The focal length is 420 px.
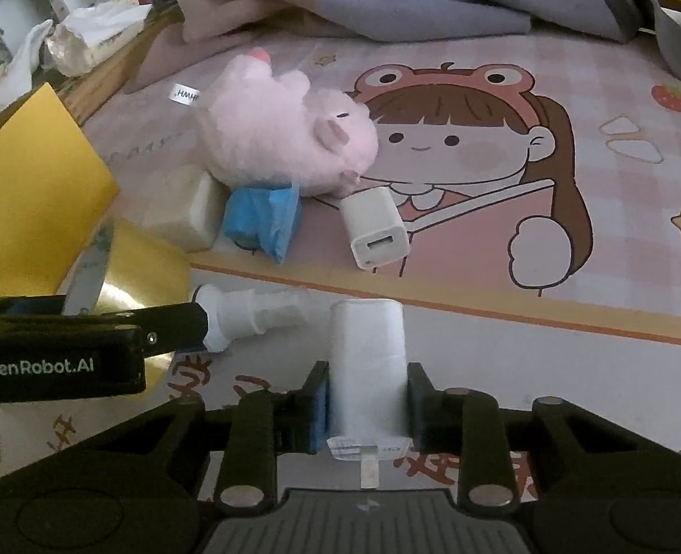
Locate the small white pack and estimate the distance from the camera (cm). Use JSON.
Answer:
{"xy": [367, 360], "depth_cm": 12.4}

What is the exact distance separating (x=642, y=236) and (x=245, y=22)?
44.7 cm

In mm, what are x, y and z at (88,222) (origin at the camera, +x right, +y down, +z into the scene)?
(-209, -44, 305)

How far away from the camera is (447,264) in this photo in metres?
0.20

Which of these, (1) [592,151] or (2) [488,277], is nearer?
(2) [488,277]

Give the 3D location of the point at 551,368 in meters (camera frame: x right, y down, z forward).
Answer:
(0.089, 0.039, 0.161)

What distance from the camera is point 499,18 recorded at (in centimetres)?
31.1

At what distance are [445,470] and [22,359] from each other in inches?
5.97

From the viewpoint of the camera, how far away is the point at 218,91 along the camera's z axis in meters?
0.22

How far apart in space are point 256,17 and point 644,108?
40.0 centimetres

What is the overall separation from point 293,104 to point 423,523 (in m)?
0.21

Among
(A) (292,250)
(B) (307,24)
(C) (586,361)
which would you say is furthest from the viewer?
(B) (307,24)

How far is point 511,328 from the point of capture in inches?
6.93

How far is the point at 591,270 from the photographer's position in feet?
0.59

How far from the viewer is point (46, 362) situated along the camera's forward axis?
98 mm

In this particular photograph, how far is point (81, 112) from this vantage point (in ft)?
1.50

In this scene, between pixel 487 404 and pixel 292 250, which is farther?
pixel 292 250

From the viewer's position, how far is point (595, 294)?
0.565 ft
